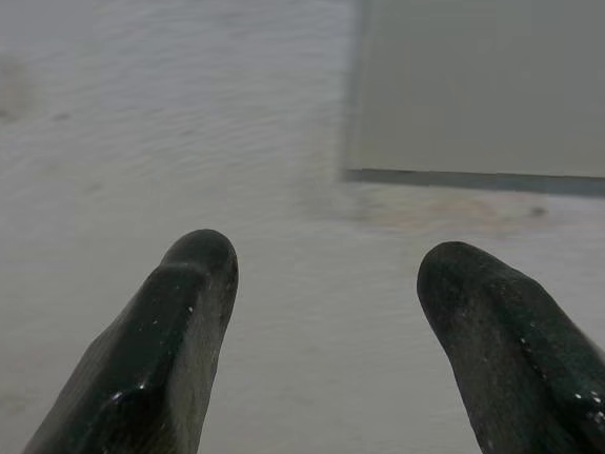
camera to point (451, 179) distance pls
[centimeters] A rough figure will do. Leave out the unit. 19
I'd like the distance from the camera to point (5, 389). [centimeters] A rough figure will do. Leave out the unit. 25
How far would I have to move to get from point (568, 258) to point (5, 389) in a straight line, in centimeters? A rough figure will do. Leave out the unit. 32
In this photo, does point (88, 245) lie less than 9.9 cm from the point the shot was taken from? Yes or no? no
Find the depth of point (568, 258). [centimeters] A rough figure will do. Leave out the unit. 20
